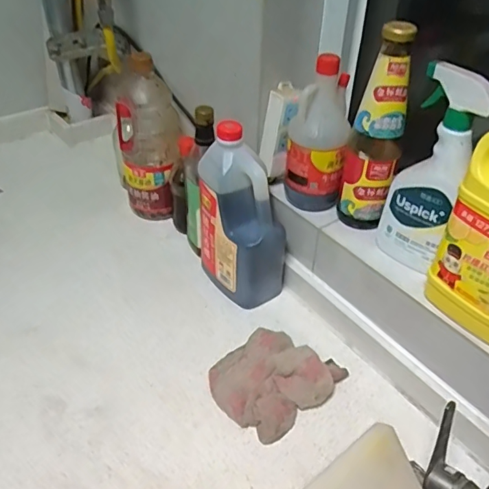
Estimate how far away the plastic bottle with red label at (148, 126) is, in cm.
88.0
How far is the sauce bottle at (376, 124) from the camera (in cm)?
63.2
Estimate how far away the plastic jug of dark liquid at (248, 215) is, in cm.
72.7
